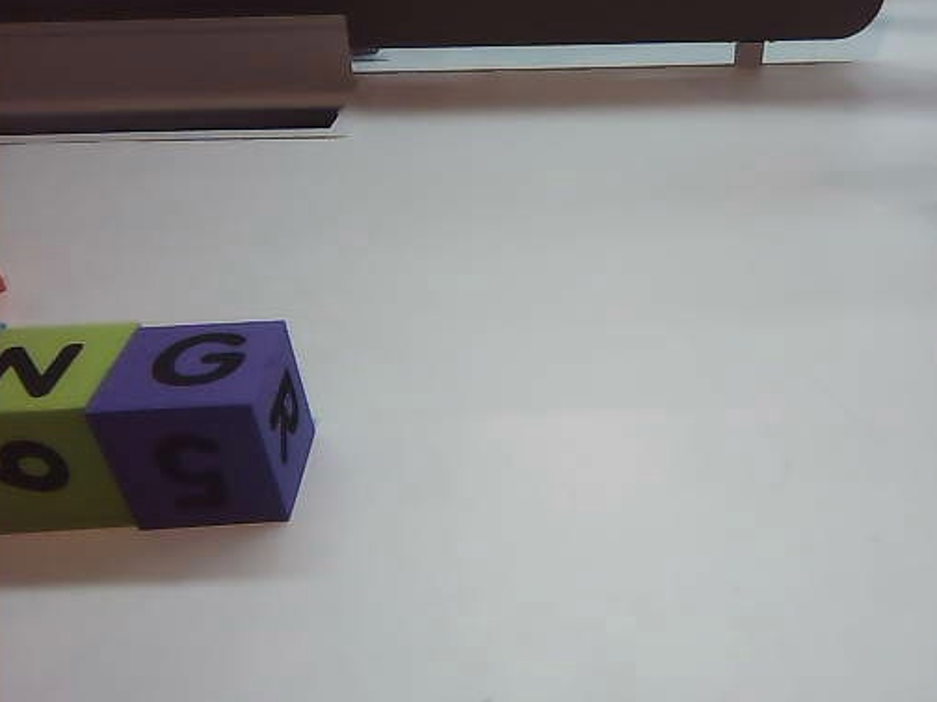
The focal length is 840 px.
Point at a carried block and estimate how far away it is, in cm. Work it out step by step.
Pixel: (197, 418)
Edge pixels: (94, 431), (311, 418)
Size in pixels = √((311 - 94)² + (431 - 418)²) = 217 px
Physical size ≈ 7.1 cm
Depth = focal length · physical size / size in pixels = 840 · 7.1 / 217 = 27.5 cm
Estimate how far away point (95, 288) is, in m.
0.42
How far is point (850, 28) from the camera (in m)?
0.69
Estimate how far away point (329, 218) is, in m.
0.49
